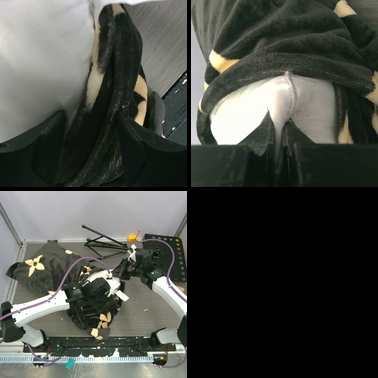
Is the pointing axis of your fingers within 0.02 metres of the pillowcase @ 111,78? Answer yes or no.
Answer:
No
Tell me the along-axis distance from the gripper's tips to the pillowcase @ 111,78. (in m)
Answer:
0.019 metres forward.
